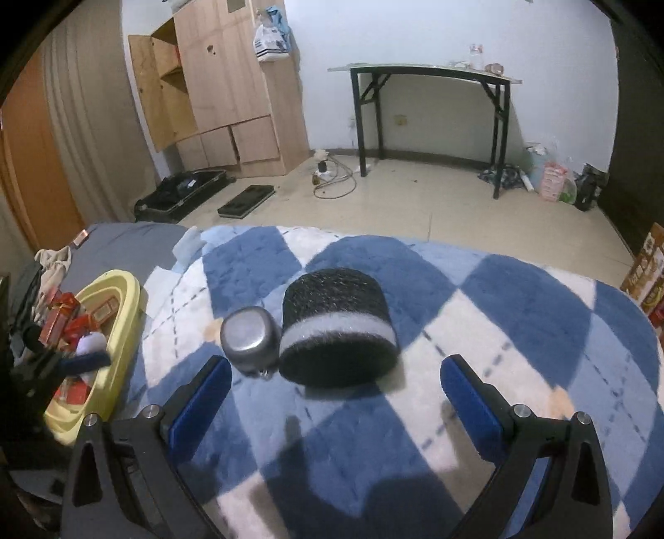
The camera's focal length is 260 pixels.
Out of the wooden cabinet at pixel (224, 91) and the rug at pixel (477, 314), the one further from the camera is the wooden cabinet.
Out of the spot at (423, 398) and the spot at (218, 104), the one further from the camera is the spot at (218, 104).
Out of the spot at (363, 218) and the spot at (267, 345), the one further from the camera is the spot at (363, 218).
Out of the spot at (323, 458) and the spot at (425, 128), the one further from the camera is the spot at (425, 128).
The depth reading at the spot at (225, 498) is 5.6 inches.
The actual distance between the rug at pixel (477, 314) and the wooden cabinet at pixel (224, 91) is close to 82.6 inches.
